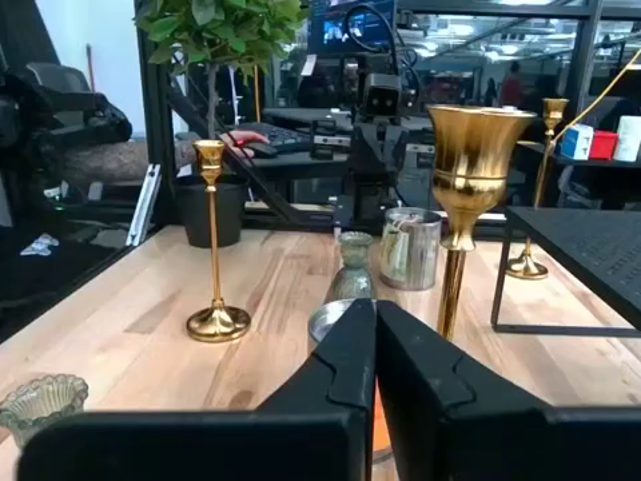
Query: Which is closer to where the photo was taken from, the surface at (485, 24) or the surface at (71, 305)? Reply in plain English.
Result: For the surface at (485, 24) versus the surface at (71, 305), closer to the camera is the surface at (71, 305).
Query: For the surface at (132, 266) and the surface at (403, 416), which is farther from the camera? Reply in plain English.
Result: For the surface at (132, 266) versus the surface at (403, 416), the deeper object is the surface at (132, 266).
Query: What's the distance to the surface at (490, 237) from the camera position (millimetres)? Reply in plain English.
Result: The camera is separated from the surface at (490, 237) by 763 millimetres.
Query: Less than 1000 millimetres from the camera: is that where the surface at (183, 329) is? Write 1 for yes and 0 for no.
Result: 1
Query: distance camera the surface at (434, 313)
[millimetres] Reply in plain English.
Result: The distance between the lens and the surface at (434, 313) is 506 millimetres.
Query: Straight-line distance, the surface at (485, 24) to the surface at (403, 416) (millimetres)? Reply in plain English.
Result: The real-world distance between the surface at (485, 24) and the surface at (403, 416) is approximately 3898 millimetres.
